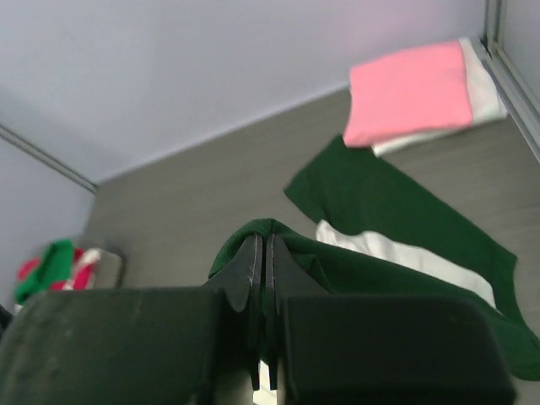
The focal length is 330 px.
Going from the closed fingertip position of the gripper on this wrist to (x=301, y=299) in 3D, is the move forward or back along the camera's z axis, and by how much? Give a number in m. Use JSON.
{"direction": "back", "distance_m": 0.108}

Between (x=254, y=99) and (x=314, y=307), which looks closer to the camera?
(x=314, y=307)

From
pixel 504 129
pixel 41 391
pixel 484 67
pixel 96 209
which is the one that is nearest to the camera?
pixel 41 391

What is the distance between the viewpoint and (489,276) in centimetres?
46.4

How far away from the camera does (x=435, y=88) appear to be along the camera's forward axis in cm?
60.4

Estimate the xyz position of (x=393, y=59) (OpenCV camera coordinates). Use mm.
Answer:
(254, -296, 681)

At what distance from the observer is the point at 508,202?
1.645 ft

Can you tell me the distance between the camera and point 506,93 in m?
0.608

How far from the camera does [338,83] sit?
793 millimetres

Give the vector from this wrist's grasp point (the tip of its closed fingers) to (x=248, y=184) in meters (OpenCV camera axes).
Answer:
(-0.050, -0.059, 0.620)

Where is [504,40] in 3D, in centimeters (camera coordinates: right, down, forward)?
(46.9, -32.4, 65.9)

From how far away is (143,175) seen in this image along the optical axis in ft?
3.220

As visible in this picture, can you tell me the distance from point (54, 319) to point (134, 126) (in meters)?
0.972

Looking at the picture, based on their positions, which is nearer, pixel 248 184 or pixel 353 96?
pixel 353 96

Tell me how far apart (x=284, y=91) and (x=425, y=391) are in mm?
838

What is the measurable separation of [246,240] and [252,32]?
66.8 centimetres

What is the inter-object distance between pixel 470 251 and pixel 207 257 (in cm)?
49.3

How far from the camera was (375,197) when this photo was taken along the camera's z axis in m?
0.604

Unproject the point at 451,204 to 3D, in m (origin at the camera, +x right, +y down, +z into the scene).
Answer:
(0.296, 0.004, 0.538)

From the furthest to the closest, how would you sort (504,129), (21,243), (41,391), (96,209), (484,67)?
1. (96,209)
2. (21,243)
3. (484,67)
4. (504,129)
5. (41,391)

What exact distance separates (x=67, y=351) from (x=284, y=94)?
33.23 inches

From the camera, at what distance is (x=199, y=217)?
0.787 metres

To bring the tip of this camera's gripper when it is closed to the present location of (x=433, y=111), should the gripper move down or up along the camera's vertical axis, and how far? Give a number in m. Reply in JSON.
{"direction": "up", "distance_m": 0.179}

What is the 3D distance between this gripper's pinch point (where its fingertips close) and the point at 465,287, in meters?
0.436

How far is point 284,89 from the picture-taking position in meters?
0.812

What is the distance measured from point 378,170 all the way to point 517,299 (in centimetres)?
29.9
